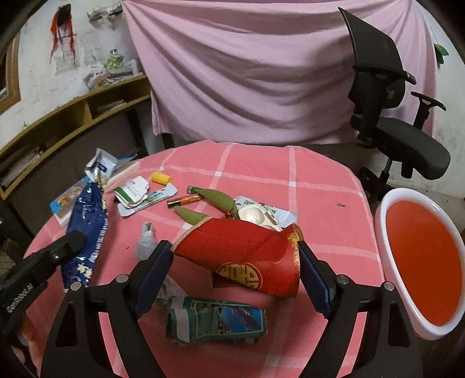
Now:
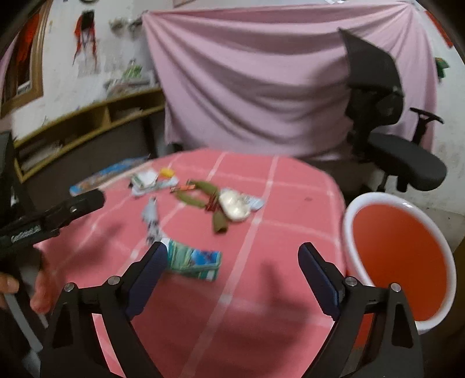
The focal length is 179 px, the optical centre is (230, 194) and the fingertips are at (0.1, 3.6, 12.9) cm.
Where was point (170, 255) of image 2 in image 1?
[192, 322]
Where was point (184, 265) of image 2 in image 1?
[213, 331]
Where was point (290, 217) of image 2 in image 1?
[329, 233]
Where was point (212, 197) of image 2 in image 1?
[227, 213]
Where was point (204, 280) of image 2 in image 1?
[242, 343]
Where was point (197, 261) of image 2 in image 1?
[231, 325]
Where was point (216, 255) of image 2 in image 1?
[259, 316]
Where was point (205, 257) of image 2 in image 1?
[243, 320]
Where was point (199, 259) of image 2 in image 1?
[234, 323]
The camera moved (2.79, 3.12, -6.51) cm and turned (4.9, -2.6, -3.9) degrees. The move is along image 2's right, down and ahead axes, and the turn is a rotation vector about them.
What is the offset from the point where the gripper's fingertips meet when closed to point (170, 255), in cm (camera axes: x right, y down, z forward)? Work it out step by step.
Match in image 1: (192, 322)
Lens distortion: too large to triangulate
Depth ≈ 15.0 cm
Right of the camera ≈ -5.5 cm
Down from the camera ≈ 5.6 cm
Offset = (right, down, depth) - fingertips = (-5.5, 5.6, 15.0) - (0.1, 3.6, 12.9) = (-5.6, 2.0, 2.1) cm
Would closing now pinch that exact spot? no
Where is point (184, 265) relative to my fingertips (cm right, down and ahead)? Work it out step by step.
Match in image 1: (213, 331)
Lens distortion: too large to triangulate
Depth ≈ 14.4 cm
Right of the camera ≈ -4.1 cm
Down from the camera ≈ 6.3 cm
Offset = (right, down, depth) - fingertips = (-4.1, 6.3, 14.4) - (0.1, 3.6, 12.9) = (-4.2, 2.7, 1.5) cm
Would closing now pinch that exact spot? no
